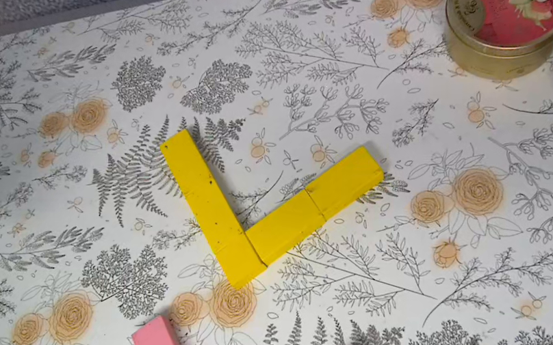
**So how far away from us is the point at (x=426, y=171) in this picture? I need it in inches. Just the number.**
15.1

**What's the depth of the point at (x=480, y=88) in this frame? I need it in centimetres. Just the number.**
40.5

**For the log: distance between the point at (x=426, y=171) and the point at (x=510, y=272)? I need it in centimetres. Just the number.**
10.1

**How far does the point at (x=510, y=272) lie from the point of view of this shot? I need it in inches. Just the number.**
13.1

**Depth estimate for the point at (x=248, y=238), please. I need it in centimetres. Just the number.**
38.5

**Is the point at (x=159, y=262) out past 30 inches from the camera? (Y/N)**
N.

